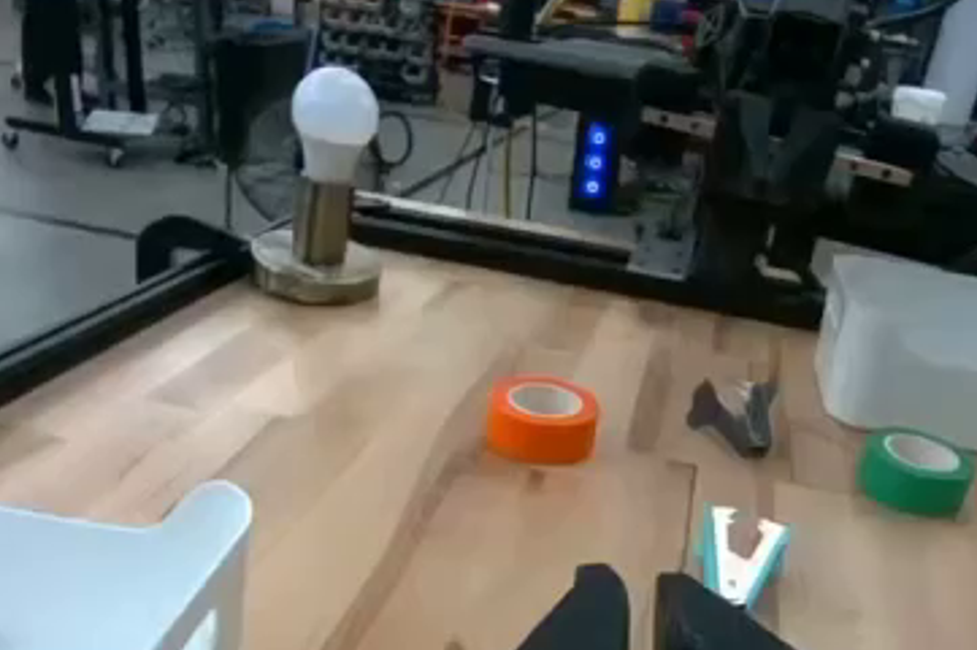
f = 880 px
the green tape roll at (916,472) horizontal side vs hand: Right
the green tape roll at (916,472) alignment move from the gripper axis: 18.8 centimeters to the right and 12.1 centimeters down
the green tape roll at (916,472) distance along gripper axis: 36.1 centimeters
